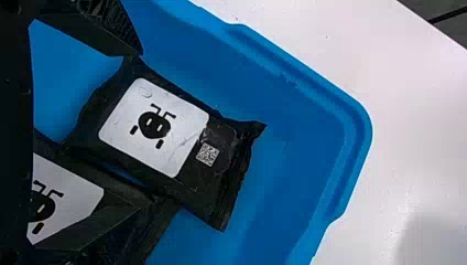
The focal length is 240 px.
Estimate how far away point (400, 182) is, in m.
0.253
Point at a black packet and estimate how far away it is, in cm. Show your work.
Location: (148, 129)
Edge pixels: (90, 98), (243, 177)
Size in pixels = √((243 − 90)² + (177 − 98)²) = 172 px
Real size ≈ 13.6 cm
Depth = focal length × real size ÷ size in pixels = 240 × 13.6 ÷ 172 = 19.0 cm
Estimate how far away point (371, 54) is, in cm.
26.6
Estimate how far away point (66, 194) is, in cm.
16.7
